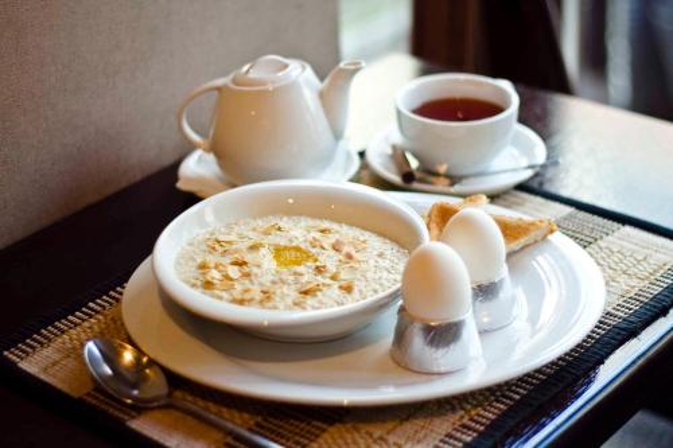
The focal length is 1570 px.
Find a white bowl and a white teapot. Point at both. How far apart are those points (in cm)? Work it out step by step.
White bowl: at (290, 205), depth ≈ 114.7 cm
White teapot: at (275, 119), depth ≈ 122.7 cm
Difference in the image plane ≈ 7.0 cm
Depth difference = 122.7 − 114.7 = 8.0 cm
Distance = √(difference in the image plane² + depth difference²) = √(7.0² + 8.0²) = 10.6 cm
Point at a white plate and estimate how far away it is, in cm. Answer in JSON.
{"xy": [364, 351], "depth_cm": 103.4}
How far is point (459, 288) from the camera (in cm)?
99.5
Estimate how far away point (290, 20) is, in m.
1.480
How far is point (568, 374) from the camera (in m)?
1.023
